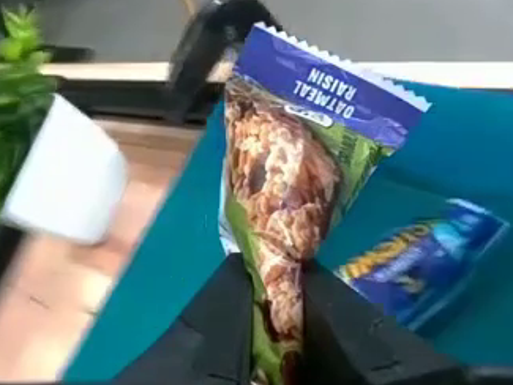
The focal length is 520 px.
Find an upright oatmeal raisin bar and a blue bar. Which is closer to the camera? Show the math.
Upright oatmeal raisin bar: at (294, 171), depth ≈ 10.2 cm
Blue bar: at (414, 254), depth ≈ 16.7 cm
Depths: 10.2 < 16.7
Answer: upright oatmeal raisin bar
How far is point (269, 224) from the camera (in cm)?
9.8
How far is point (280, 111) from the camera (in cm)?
11.0
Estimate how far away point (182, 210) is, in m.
0.183
